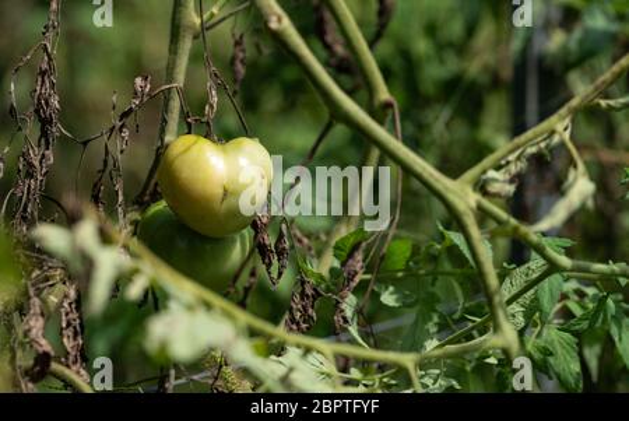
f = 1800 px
Depth of the unripe tomato at (214, 182) minus depth of the green leaf at (90, 249), in meters? Number only. 0.261
Distance between the unripe tomato at (214, 182) and the green leaf at (90, 249) please
Use meters. Number only. 0.268
Tell me how far it is between point (188, 217) and point (249, 186). Use meters. Number only. 0.046
Tell me if point (439, 183) is beyond 0.52 metres from the camera. Yep.
So how far is point (224, 210) from point (439, 183), in meters? Number only. 0.174
